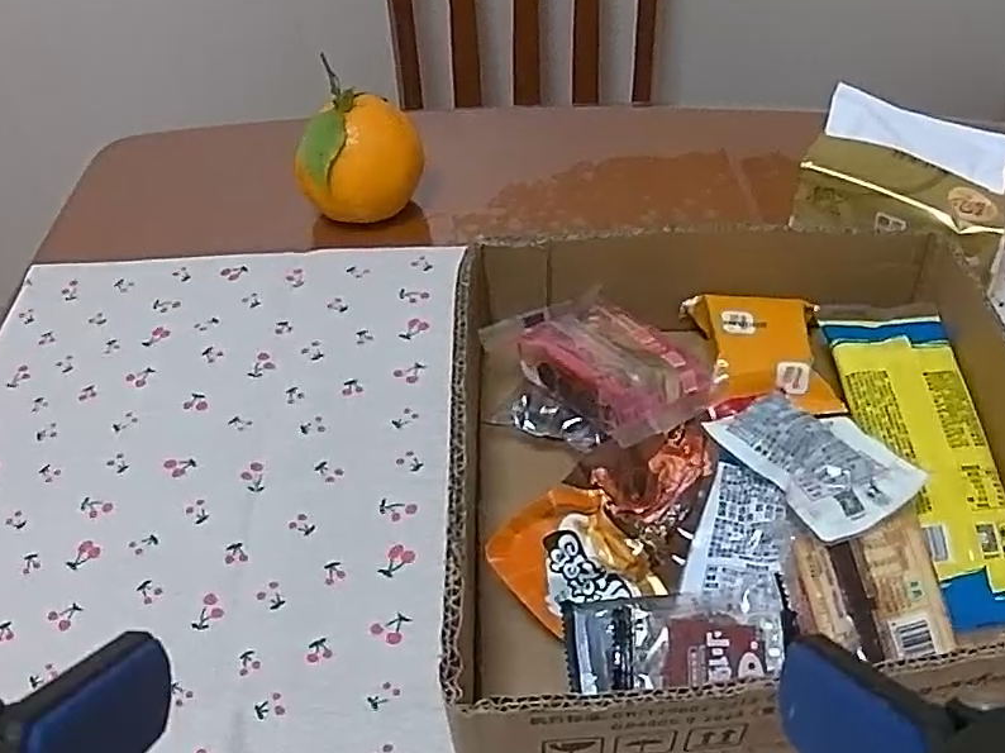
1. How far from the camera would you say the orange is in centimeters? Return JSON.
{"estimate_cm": 54.2}
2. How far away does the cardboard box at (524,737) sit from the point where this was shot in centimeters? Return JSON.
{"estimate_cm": 28.8}
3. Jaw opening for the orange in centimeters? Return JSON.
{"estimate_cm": 7.6}
